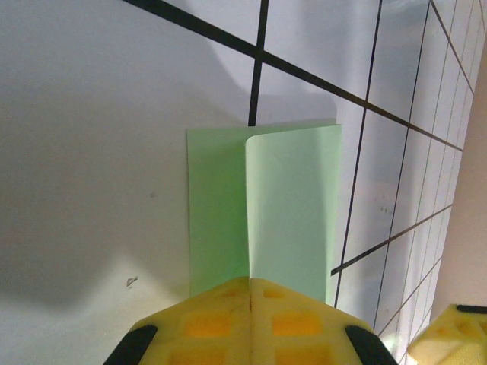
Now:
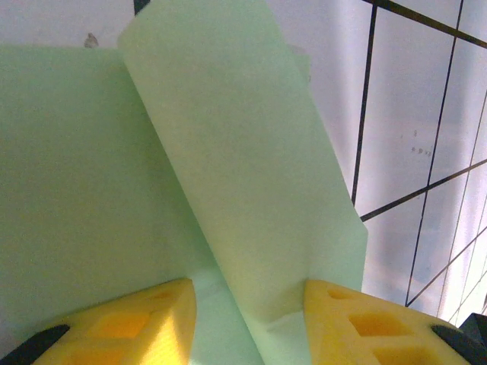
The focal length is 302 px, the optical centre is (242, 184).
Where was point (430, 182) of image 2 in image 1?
[391, 235]
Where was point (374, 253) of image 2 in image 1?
[353, 293]
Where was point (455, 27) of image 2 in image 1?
[408, 121]
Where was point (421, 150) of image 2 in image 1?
[386, 210]
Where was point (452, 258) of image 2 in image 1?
[403, 301]
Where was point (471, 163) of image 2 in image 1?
[416, 221]
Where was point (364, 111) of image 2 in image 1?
[354, 180]
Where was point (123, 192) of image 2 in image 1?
[221, 236]
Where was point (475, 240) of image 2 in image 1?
[419, 286]
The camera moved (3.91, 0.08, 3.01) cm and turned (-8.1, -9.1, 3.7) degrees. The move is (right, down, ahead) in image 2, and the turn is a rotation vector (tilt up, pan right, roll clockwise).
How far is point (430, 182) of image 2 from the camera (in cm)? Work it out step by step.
In image 1: (391, 235)
Lens distortion: small
Without the rotation = (391, 235) rotated by (8.1, 9.1, -3.7) degrees = (456, 183)
Disparity in x = 456 - 430 = 26 px
Pixels from centre = 456 - 242 = 214 px
Depth = (focal length * move right - pixels from centre * move ahead) / disparity = (302 * 3.91 - 214 * 3.01) / 26 = (1180.82 - 644.14) / 26 = 536.68 / 26 = 20.6 cm
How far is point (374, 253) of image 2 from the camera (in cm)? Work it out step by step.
In image 1: (353, 293)
Lens distortion: small
Without the rotation = (353, 293) rotated by (8.1, 9.1, -3.7) degrees = (411, 244)
Disparity in x = 411 - 374 = 37 px
Pixels from centre = 411 - 242 = 169 px
Depth = (focal length * move right - pixels from centre * move ahead) / disparity = (302 * 3.91 - 169 * 3.01) / 37 = (1180.82 - 508.69) / 37 = 672.13 / 37 = 18.2 cm
